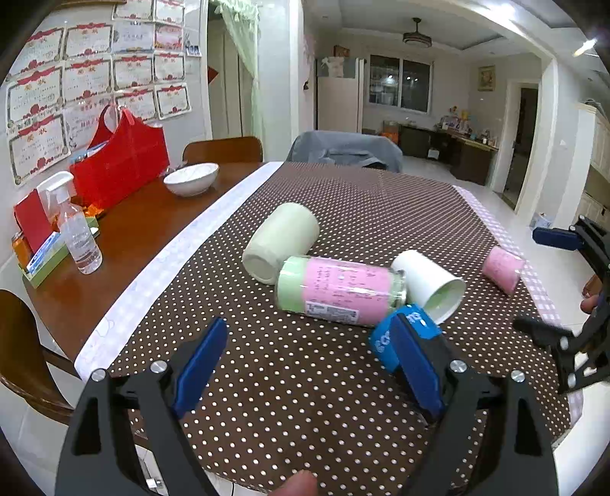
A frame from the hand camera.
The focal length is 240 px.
(1) Hooking the red bag at pixel 118,160 and towing it rightward across the picture would take it which way, toward the centre or away from the centre?
Solution: toward the centre
(2) Which way does the blue tape roll at pixel 382,345 slide in the picture if it's pulled toward the pale green cup at pixel 282,240, right or left?
Solution: left
(3) Is the pale green cup at pixel 282,240's pixel column index in the image lower than the blue tape roll at pixel 382,345's?
Solution: yes
(4) If this photo were printed as a transparency, would the red bag at pixel 118,160 appear on the left or right when viewed face-up?
Solution: left
(5) If depth is the z coordinate along the optical axis, pointing away from the lens, is the depth of the pale green cup at pixel 282,240 lower than that of the blue tape roll at pixel 382,345?
Solution: no
